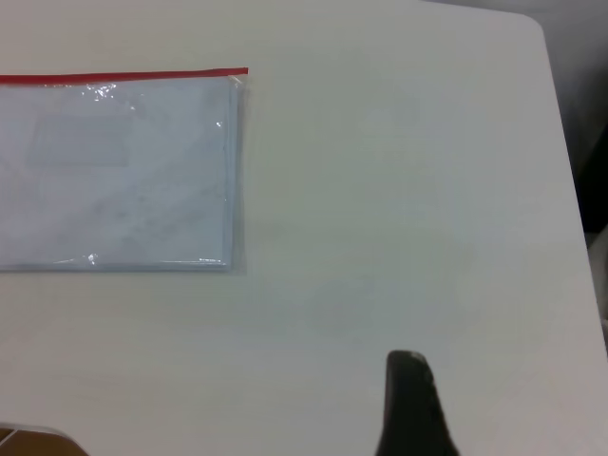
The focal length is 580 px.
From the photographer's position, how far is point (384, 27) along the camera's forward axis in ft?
2.216

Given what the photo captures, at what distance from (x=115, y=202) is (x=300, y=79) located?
23.8 centimetres

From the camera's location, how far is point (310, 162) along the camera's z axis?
571 millimetres

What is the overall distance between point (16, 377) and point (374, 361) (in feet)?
0.922

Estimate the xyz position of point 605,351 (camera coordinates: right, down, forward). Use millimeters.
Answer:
(259, 100, 493)

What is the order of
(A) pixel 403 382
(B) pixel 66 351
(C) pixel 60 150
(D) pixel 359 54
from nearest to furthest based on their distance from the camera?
(A) pixel 403 382
(B) pixel 66 351
(C) pixel 60 150
(D) pixel 359 54

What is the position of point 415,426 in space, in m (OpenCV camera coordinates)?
(0.019, 0.031, 0.094)

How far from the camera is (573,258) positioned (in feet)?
1.759

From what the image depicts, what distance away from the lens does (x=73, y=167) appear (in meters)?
0.550

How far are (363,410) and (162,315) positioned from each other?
180mm

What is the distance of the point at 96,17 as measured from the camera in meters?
0.654

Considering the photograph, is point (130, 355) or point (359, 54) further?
point (359, 54)

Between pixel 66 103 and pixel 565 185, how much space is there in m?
0.506

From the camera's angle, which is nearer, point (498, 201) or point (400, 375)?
point (400, 375)

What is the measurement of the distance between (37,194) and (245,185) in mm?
189

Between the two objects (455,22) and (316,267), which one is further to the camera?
(455,22)

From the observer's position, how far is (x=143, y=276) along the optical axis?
0.499m

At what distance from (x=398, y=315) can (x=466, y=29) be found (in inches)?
14.87

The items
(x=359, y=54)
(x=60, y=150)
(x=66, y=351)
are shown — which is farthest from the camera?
(x=359, y=54)

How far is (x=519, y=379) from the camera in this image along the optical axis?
474 mm

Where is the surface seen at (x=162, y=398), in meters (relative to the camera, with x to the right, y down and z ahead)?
(-0.105, 0.128, 0.449)

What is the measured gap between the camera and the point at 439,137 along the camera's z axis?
59.7 centimetres

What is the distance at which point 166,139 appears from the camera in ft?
1.881
